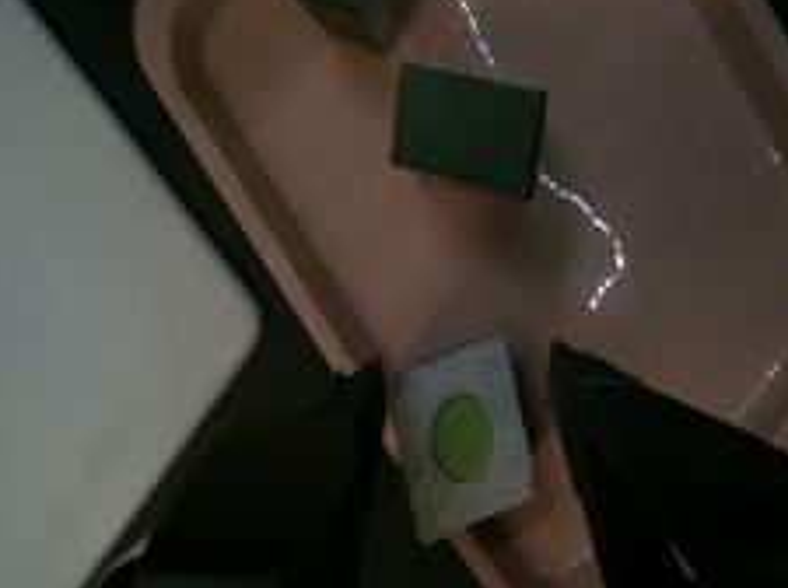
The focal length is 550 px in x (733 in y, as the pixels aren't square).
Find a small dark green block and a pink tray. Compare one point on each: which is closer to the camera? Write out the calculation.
Small dark green block: at (460, 127), depth ≈ 13.3 cm
Pink tray: at (702, 222), depth ≈ 16.7 cm
Comparison: 13.3 < 16.7
Closer to the camera: small dark green block
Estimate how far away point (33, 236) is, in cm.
18.2
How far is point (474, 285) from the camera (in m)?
0.174
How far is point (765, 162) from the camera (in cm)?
16.4
